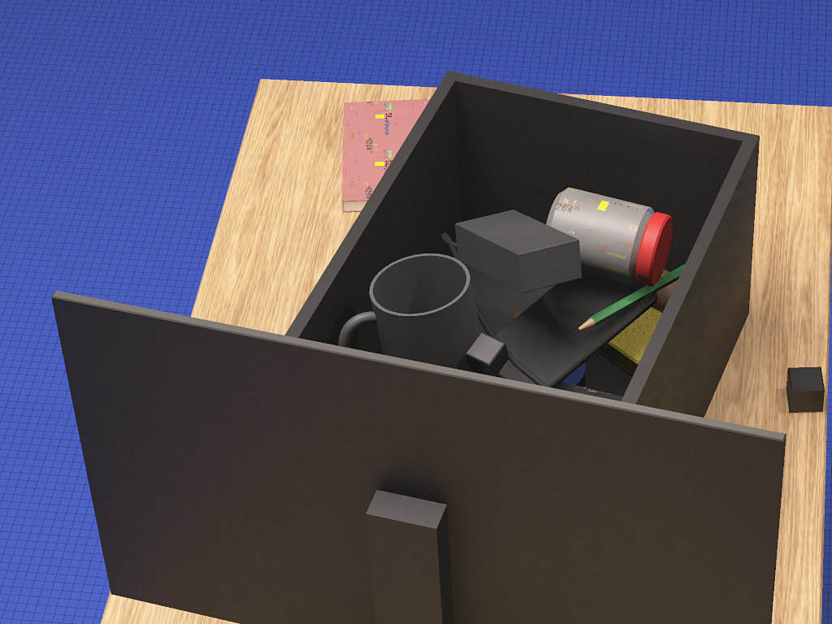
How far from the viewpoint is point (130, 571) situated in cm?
204.4

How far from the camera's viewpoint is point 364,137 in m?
2.59

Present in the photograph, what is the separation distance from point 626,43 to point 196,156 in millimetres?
738

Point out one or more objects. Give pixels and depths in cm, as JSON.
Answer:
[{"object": "phone", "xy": [556, 325], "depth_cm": 225.5}, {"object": "block", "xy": [518, 251], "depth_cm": 214.9}]

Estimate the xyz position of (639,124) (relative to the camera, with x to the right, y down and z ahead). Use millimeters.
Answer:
(203, -170, 2273)

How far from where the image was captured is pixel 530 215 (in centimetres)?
240.1

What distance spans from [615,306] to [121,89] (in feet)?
6.59

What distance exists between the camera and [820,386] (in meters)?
2.28

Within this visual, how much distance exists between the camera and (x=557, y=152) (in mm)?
2333

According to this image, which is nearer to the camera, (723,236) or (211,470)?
(211,470)

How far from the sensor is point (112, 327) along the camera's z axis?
1845 mm

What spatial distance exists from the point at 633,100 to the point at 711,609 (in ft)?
2.98

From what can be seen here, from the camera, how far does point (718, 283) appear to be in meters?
2.22

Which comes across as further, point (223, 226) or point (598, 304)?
point (223, 226)

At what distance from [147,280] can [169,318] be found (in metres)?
1.95

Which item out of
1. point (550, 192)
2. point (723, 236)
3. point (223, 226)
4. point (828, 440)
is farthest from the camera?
point (828, 440)

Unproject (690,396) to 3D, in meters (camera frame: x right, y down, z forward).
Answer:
(0.242, 0.075, 2.214)

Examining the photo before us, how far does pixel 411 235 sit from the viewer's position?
230.4 cm
